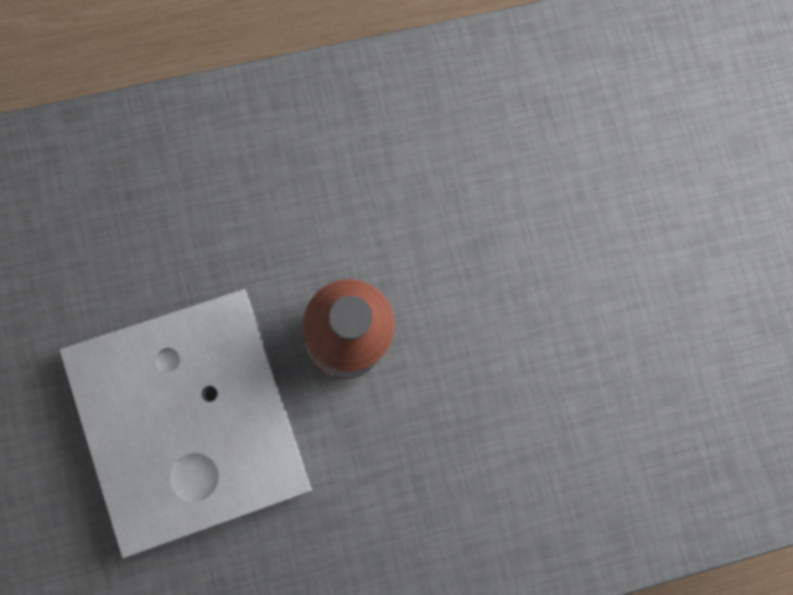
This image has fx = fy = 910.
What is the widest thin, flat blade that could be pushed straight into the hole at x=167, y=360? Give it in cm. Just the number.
2.0
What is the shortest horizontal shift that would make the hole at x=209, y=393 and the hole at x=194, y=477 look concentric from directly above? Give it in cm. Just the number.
6.7
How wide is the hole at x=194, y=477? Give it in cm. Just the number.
3.8
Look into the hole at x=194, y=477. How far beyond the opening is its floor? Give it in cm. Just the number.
0.9
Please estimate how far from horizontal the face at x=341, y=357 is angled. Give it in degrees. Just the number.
54
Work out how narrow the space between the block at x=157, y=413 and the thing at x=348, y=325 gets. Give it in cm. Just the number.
3.3
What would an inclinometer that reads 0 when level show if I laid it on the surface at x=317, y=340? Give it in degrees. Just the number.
54
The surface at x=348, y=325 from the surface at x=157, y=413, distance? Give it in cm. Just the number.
20.1
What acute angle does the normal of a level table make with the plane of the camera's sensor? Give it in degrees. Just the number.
80
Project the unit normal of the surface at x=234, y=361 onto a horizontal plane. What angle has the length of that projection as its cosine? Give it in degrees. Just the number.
90
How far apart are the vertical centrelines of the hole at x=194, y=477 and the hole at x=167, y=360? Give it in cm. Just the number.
9.7
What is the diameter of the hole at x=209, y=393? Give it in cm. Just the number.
1.4
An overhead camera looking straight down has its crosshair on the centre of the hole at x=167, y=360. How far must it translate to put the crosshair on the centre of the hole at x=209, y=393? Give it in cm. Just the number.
4.4
